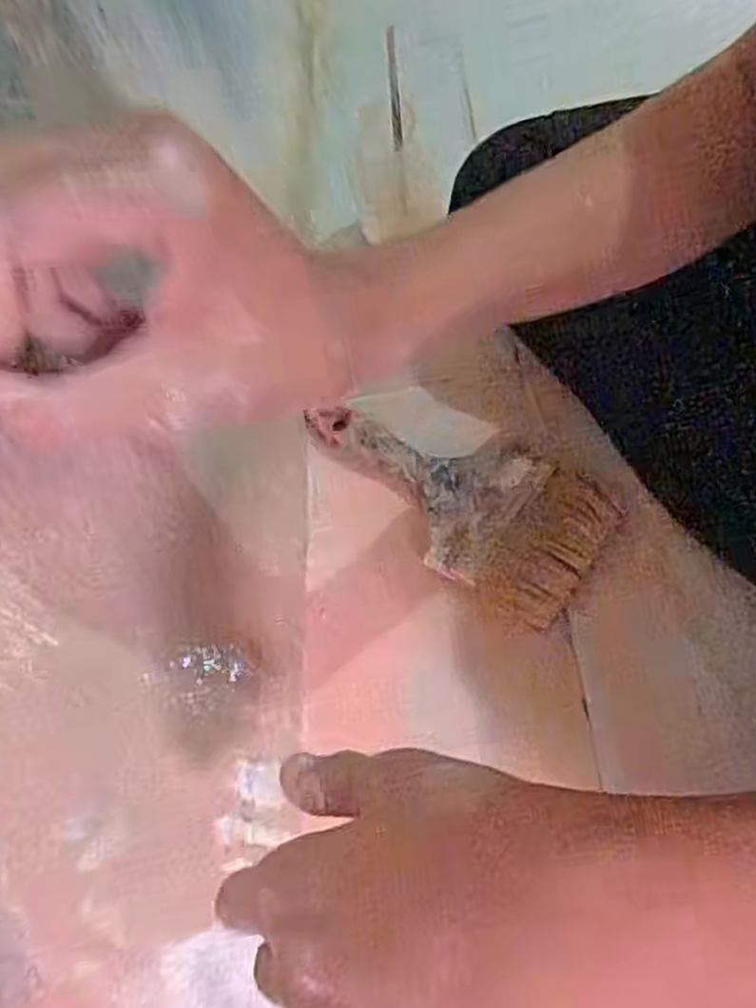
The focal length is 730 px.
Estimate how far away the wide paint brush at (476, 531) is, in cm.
47.4
